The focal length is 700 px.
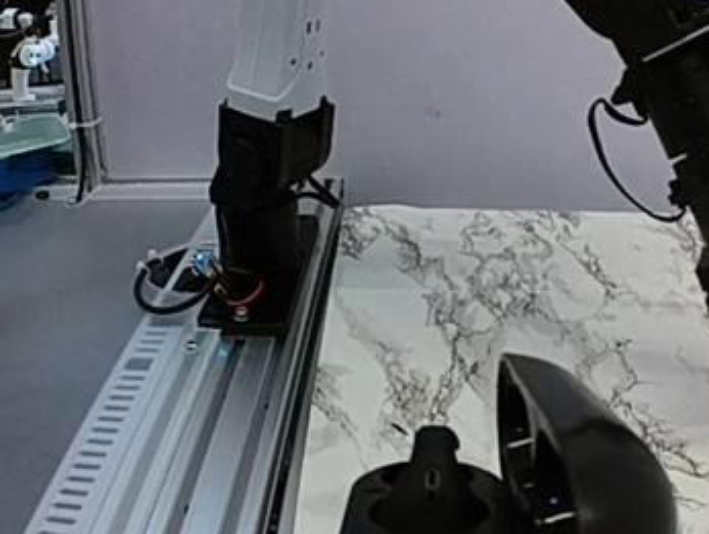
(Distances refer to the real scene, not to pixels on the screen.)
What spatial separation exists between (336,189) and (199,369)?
1.160 feet

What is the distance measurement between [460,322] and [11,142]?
0.65m

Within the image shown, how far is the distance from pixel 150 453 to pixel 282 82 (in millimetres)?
261

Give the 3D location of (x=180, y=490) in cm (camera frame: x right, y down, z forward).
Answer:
(-9.7, 12.2, 37.0)

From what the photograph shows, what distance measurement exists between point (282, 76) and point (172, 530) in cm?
30.3

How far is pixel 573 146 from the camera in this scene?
73.8 cm

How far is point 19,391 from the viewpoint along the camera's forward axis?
448 mm

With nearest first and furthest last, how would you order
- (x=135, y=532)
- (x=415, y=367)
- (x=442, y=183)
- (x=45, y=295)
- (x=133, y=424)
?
1. (x=135, y=532)
2. (x=133, y=424)
3. (x=415, y=367)
4. (x=45, y=295)
5. (x=442, y=183)

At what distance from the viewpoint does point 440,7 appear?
0.68 m

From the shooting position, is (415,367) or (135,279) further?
(135,279)

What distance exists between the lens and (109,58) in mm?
732

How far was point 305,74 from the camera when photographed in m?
0.49

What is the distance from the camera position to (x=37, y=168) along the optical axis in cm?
79.9

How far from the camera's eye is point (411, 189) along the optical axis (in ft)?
2.53

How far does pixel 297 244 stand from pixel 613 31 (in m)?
0.32

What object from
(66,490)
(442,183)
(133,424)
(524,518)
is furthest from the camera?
(442,183)

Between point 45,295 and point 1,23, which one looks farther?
point 1,23

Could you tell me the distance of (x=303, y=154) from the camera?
52.6 centimetres

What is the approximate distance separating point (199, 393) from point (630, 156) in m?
0.54

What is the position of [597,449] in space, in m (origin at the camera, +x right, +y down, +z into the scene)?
(0.026, 0.020, 0.073)

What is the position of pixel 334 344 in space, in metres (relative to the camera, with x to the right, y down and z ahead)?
(-0.015, 0.055, 0.496)

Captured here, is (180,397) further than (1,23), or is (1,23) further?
(1,23)

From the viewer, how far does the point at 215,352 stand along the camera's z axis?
0.49 m
